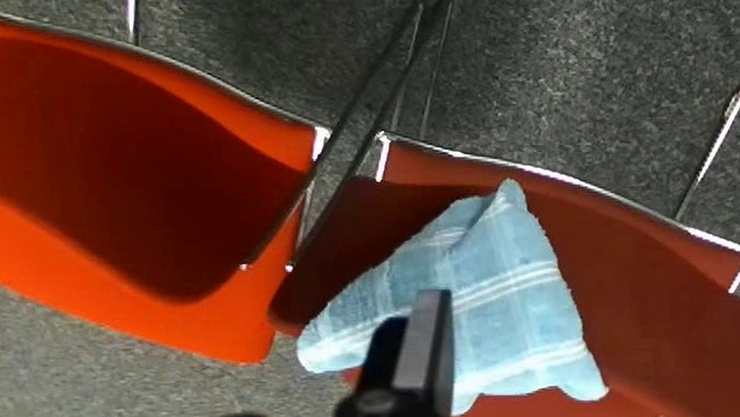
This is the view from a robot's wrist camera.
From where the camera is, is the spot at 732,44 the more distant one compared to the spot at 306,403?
no
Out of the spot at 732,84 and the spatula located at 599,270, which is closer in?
no spatula visible
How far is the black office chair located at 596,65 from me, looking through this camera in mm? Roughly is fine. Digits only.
no black office chair visible
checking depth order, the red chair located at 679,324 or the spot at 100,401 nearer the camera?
red chair located at 679,324
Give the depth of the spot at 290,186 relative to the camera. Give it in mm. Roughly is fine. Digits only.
869
